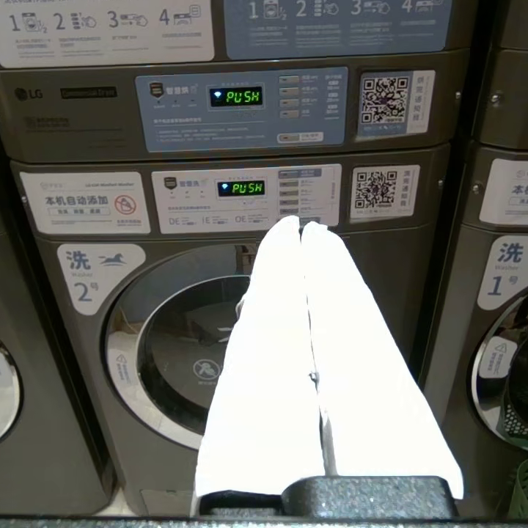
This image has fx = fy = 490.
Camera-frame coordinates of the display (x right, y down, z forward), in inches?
[-1.8, -9.2, 25.7]
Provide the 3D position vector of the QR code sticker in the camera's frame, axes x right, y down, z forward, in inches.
[6.7, -9.4, 26.0]
